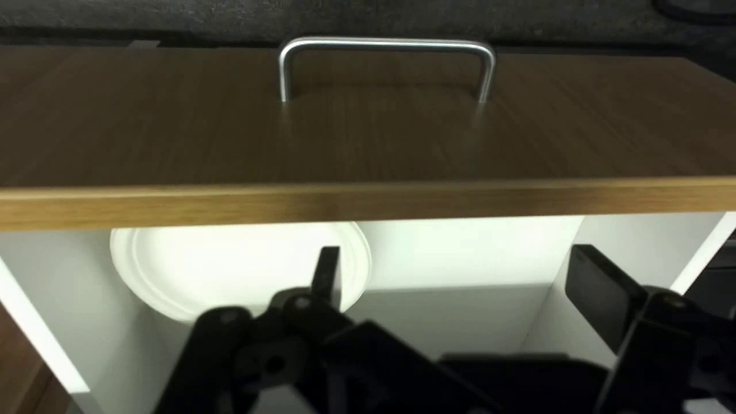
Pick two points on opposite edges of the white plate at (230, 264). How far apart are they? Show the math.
Actual size: about 18.0 cm
Opposite edges: (121, 276), (369, 269)
Apparent size = sqrt((369 - 121)^2 + (276 - 269)^2) = 248 px
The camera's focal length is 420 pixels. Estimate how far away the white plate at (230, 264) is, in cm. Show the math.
Depth = focal length * actual size / apparent size = 420 * 18.0 / 248 = 30.5 cm
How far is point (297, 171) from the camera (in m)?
0.163
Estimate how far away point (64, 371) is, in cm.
26.0
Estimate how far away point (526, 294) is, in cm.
41.5
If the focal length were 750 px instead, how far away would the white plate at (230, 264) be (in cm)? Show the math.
Depth = focal length * actual size / apparent size = 750 * 18.0 / 248 = 54.4 cm
